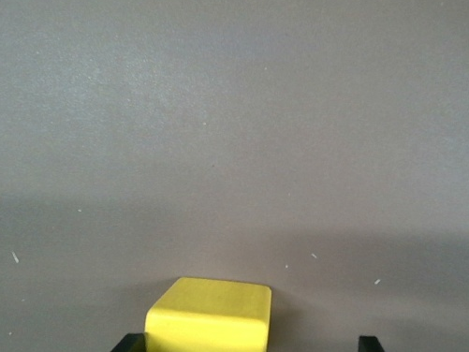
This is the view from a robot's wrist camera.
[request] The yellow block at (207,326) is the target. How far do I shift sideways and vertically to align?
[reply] left 1.8 cm; up 1.6 cm
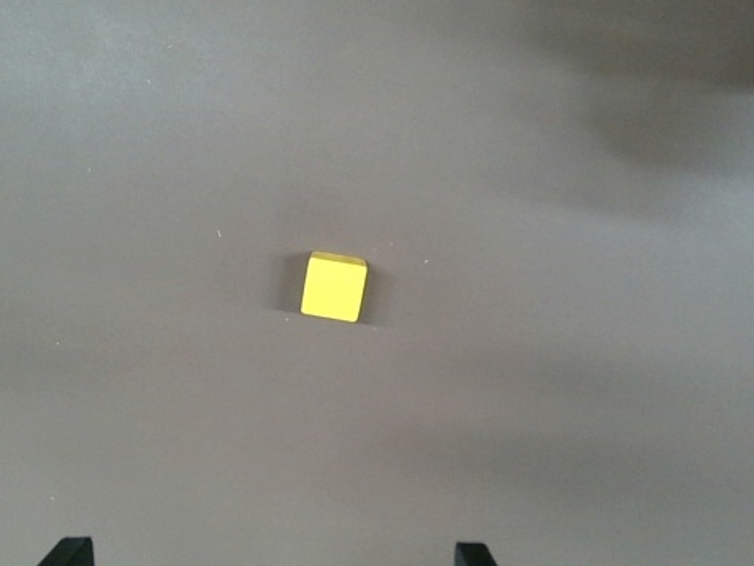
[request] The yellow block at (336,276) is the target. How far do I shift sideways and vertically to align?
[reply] right 2.8 cm; up 6.6 cm
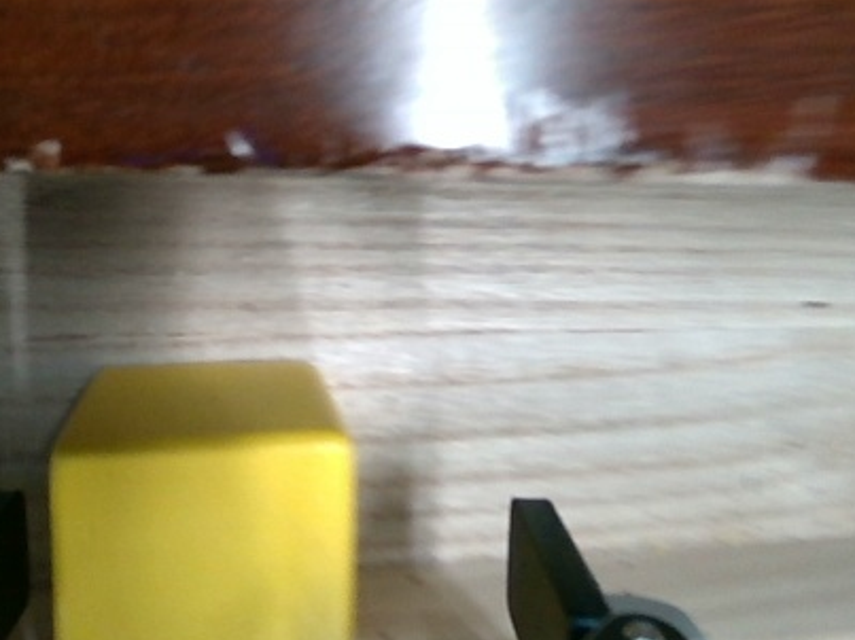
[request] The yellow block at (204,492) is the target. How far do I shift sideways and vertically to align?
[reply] left 0.9 cm; up 2.2 cm
